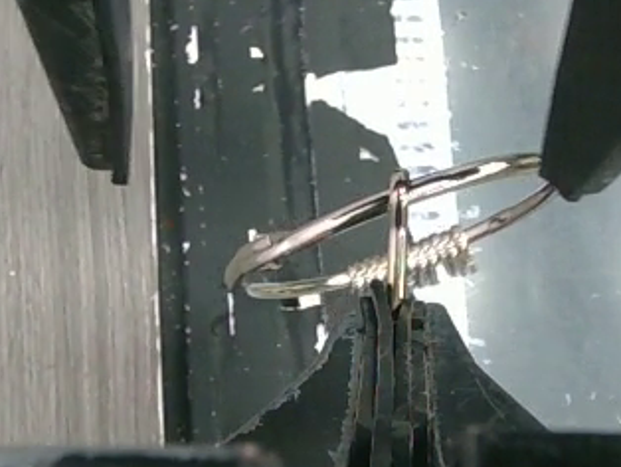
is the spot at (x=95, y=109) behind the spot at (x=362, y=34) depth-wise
No
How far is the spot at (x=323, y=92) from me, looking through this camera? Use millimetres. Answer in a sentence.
It's about 364 mm away.
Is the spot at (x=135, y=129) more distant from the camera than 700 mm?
No
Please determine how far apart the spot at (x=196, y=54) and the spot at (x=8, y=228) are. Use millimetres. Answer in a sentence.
That's roughly 110 mm.
